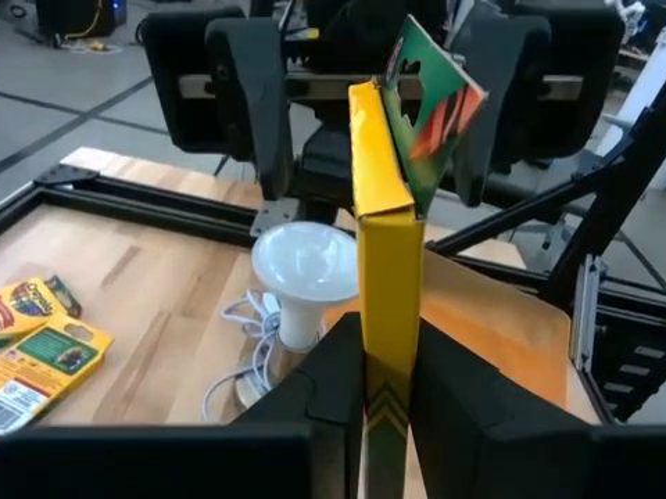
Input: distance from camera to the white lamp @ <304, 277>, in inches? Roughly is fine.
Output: 13 in
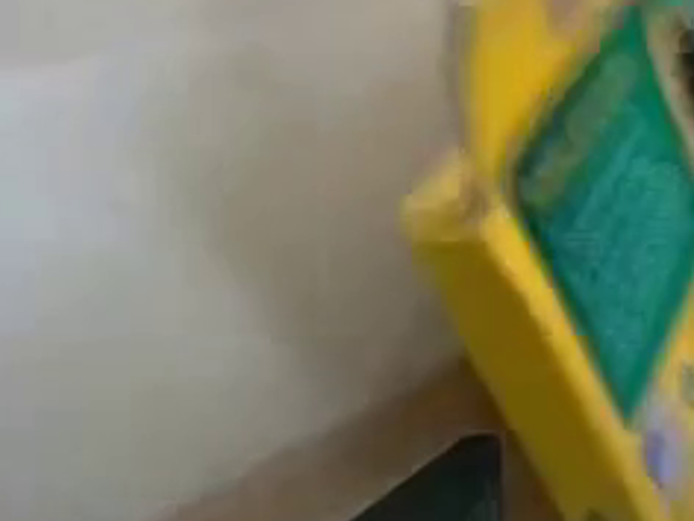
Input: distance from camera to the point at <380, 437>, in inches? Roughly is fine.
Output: 4 in
